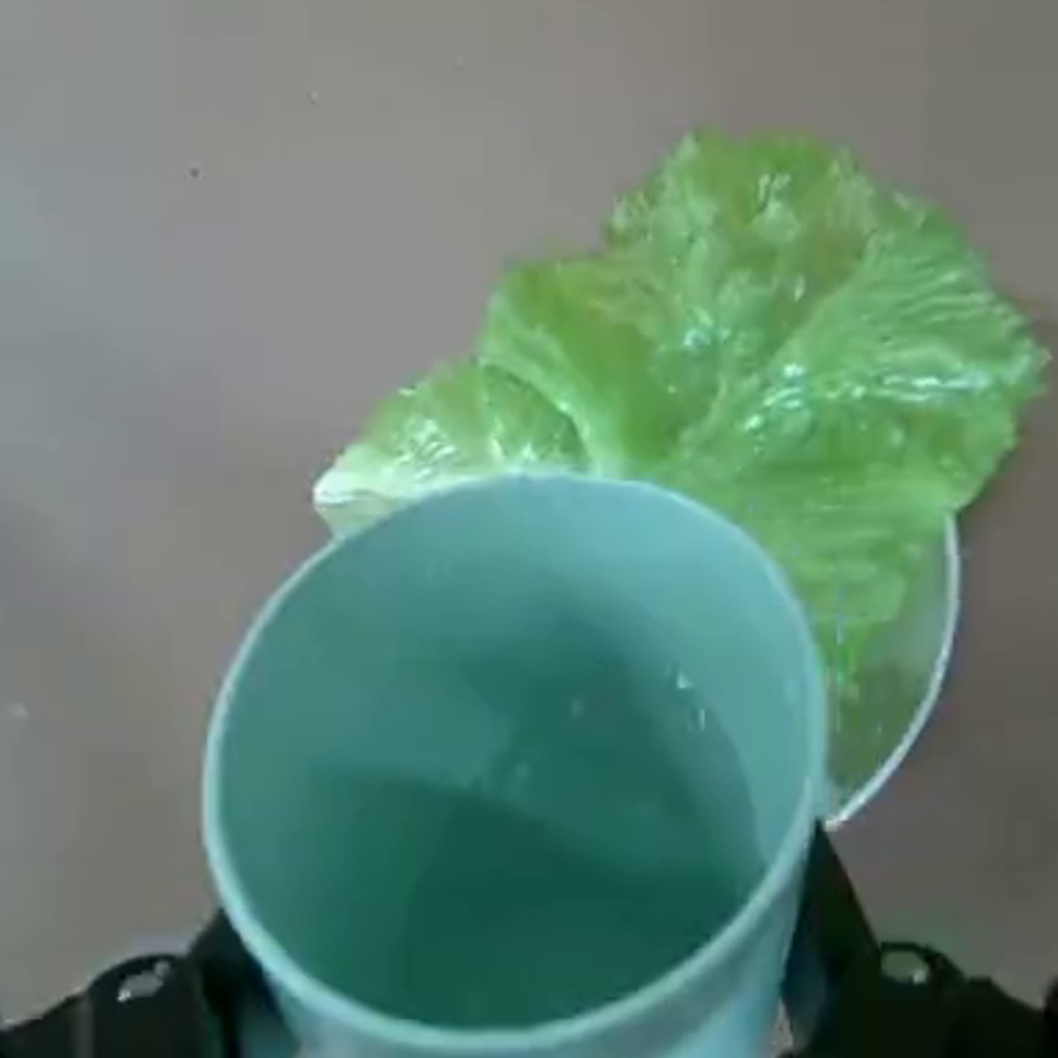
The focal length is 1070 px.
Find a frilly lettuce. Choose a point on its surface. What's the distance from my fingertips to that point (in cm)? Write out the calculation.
Where the fingertips would meet: pixel (561, 846), depth: about 15.6 cm
Frilly lettuce: pixel (755, 396), depth: about 22.1 cm
Forward = object depth - fingertip depth = 22.1 - 15.6 = 6.5 cm
Right of the fingertips: about 3.6 cm
Down from the fingertips: about -7.0 cm
Total distance = sqrt(forward^2 + right^2 + down^2) = sqrt(6.5^2 + 3.6^2 + (-7.0)^2) = 10.2 cm
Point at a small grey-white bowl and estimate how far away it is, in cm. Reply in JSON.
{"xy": [918, 683], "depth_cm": 20.1}
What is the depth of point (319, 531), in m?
0.352
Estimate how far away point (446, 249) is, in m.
0.355
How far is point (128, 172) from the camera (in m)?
0.462
